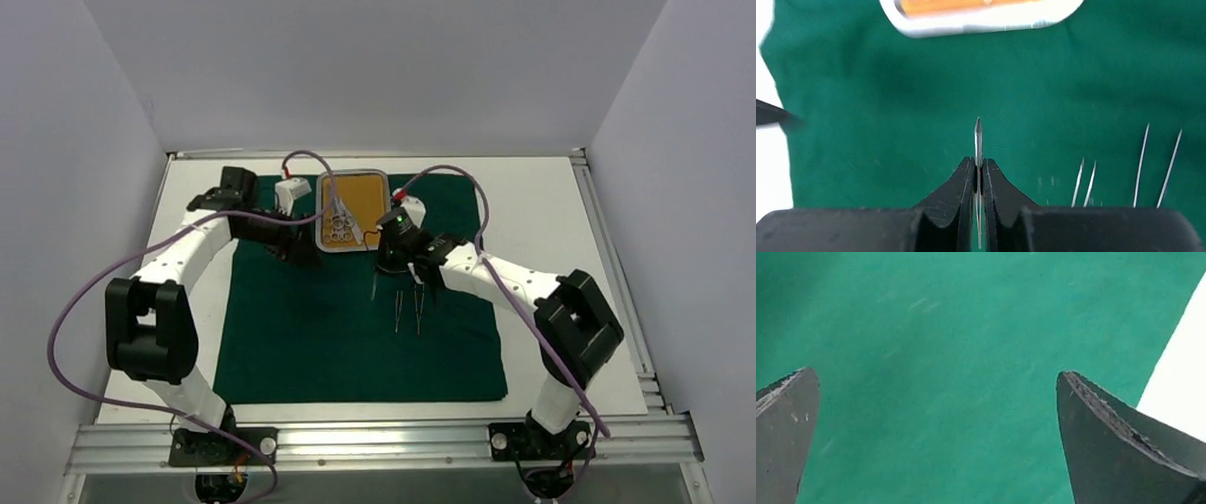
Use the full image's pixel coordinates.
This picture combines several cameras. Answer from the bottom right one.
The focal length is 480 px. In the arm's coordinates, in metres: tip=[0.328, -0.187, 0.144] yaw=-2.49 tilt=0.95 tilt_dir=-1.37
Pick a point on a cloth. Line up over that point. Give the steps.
Cloth: at (909, 297)
Where the gripper would land: (824, 343)
Offset right in the image ≈ 0.051 m
Offset up in the image ≈ 0.025 m
Image right, in the arm's axes = (cos(yaw), sin(yaw)) = (cos(-2.49), sin(-2.49)) = (-0.795, -0.606)
Image up, in the arm's axes = (-sin(yaw), cos(yaw)) = (0.606, -0.795)
Move = offset right × image right + offset up × image up = 0.051 × (-0.795, -0.606) + 0.025 × (0.606, -0.795) = (-0.025, -0.051) m
Target = tip + move = (0.328, -0.187) + (-0.025, -0.051) = (0.303, -0.238) m
Length of the move = √((-0.025)² + (-0.051)²) = 0.057 m
Lined up to begin with (within 0.02 m)? 0.057 ≥ 0.02, so no
